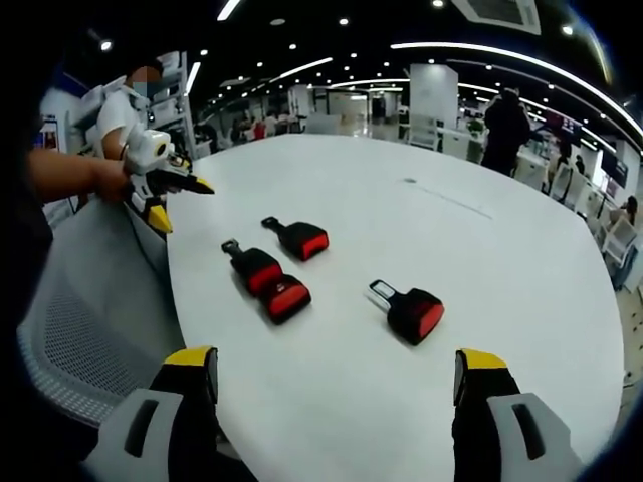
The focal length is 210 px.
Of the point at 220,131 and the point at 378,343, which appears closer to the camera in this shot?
the point at 378,343

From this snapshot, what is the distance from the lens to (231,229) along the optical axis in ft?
1.310

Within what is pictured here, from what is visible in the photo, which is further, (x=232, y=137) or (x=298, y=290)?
(x=232, y=137)

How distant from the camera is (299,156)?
88.8 centimetres

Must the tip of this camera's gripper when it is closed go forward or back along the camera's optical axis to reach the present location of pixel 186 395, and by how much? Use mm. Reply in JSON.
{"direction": "back", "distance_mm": 67}

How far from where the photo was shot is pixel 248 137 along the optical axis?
4475 mm

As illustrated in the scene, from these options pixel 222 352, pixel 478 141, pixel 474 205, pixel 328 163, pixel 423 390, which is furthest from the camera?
pixel 478 141

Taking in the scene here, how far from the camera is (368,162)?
0.750 metres

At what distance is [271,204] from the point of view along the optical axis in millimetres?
479

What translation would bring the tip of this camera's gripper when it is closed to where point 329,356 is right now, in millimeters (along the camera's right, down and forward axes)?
(-3, 45, 65)

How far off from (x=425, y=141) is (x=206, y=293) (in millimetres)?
3655

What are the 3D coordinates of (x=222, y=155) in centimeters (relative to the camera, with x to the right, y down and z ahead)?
(-74.8, -66.0, 126.9)

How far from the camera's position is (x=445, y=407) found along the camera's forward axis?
5.17 inches

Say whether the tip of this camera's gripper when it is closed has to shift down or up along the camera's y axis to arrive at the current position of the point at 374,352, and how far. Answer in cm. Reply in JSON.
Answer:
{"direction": "down", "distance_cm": 4.2}

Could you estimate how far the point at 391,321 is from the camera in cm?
21.1

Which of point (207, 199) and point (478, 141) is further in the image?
point (478, 141)

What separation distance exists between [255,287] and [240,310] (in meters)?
0.037

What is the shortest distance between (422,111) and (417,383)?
5544mm

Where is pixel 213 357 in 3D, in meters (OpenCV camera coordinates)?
(-0.064, 0.061, 0.095)

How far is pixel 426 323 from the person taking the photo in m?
0.188

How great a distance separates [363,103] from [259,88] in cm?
303.0

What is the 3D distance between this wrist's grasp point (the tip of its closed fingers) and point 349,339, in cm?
8.8

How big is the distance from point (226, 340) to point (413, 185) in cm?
56.3

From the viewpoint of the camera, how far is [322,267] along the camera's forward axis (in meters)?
0.296

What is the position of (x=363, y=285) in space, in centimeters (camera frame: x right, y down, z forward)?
(4.4, 4.7, 26.5)

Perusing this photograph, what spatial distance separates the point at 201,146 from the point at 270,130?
214.5cm

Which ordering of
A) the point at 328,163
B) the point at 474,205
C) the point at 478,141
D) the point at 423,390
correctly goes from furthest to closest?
the point at 478,141 → the point at 328,163 → the point at 474,205 → the point at 423,390
